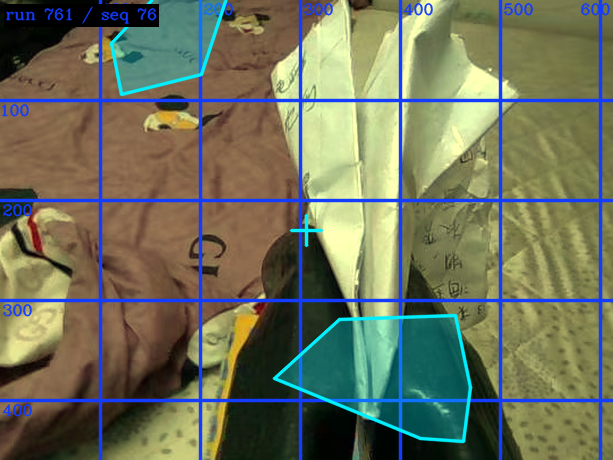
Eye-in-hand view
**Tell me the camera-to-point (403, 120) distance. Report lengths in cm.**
Roughly 7.0 cm from the viewpoint.

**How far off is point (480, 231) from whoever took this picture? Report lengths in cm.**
I'd estimate 13.1 cm.

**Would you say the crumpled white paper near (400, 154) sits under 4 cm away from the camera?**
no

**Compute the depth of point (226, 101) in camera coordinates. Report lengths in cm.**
Roughly 83.4 cm.

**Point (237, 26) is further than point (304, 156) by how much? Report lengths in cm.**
By about 99.5 cm.

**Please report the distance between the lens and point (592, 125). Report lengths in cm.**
Maybe 90.9 cm.

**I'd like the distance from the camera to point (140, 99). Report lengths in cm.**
Approximately 82.8 cm.

